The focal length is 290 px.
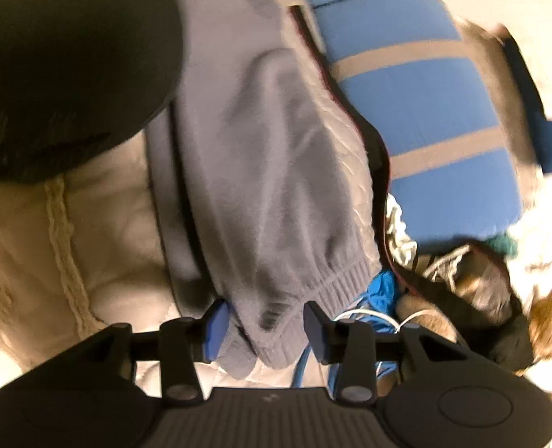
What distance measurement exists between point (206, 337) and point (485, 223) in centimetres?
62.8

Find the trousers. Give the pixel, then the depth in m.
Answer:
(270, 165), 0.205 m

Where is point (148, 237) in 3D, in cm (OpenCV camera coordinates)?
(-7.6, 0.8, 16.8)

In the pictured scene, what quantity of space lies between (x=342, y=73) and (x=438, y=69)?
211 millimetres

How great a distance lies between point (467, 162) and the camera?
0.504 m

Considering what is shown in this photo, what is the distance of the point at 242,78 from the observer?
0.222 m

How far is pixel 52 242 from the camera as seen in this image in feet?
0.433

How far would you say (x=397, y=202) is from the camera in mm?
552

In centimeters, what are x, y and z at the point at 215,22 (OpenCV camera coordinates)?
(-5.6, -19.4, 23.4)

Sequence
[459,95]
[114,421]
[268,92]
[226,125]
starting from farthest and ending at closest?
[459,95], [268,92], [226,125], [114,421]

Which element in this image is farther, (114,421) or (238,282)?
(238,282)

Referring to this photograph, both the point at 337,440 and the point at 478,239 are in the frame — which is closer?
the point at 337,440

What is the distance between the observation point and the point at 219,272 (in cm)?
16.7

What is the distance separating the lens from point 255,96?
21.9 centimetres

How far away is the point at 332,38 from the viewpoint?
54.9 cm

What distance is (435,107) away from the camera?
0.506 meters

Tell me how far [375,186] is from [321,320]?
471 millimetres

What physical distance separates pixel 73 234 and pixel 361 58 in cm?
60.3
